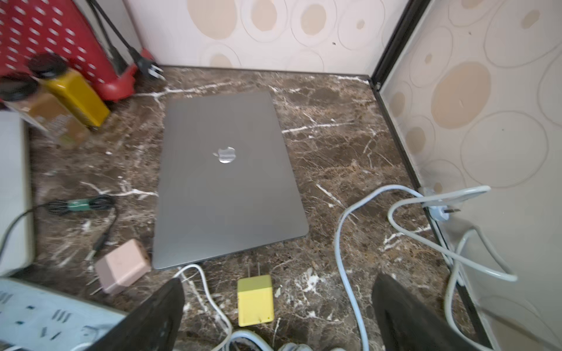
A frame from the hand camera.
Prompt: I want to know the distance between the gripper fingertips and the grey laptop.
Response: About 24 cm

